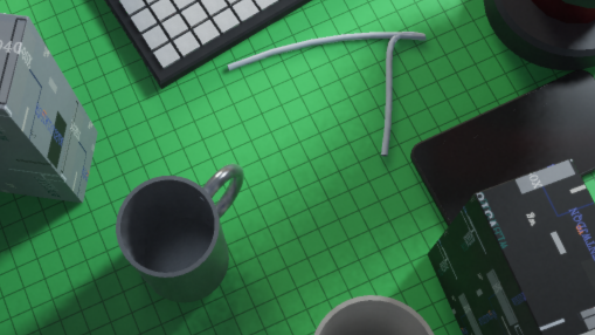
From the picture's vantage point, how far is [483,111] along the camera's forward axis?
2.363 feet

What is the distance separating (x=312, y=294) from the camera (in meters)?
0.68

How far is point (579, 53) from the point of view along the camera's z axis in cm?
70.0

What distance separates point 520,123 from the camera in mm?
709

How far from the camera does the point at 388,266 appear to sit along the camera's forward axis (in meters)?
0.68

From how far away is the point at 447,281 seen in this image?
65.5 centimetres

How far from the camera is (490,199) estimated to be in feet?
1.70

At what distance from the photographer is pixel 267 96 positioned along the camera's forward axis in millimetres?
721
